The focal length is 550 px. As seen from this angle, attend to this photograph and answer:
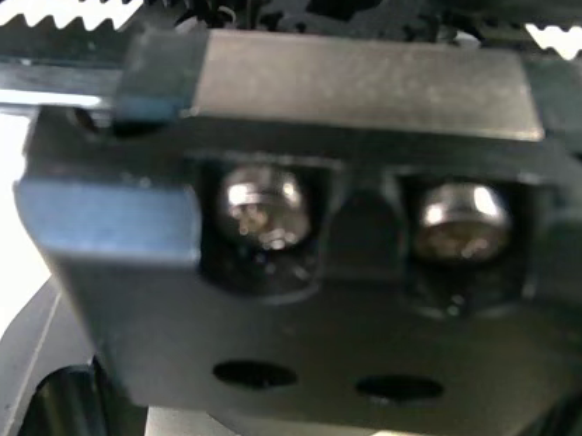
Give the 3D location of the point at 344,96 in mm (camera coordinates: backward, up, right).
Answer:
(-38, 8, 4)

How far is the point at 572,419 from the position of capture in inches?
2.81

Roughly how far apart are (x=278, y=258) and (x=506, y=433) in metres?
0.03

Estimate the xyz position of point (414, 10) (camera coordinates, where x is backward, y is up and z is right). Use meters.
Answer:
(-0.053, 0.020, 0.012)

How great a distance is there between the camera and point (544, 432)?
0.07 m

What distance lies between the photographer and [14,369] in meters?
0.06

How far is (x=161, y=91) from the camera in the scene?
1.47 inches

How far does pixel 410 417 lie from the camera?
56mm

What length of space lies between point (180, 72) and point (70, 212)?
0.01 metres

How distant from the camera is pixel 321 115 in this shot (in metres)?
0.04

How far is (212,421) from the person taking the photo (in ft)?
0.27

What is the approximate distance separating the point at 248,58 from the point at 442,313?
2.3 centimetres

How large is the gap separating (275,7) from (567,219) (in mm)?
35

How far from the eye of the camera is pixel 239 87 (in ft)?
0.12

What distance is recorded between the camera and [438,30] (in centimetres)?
5.1

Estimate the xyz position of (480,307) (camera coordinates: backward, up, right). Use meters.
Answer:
(-0.040, -0.006, 0.013)
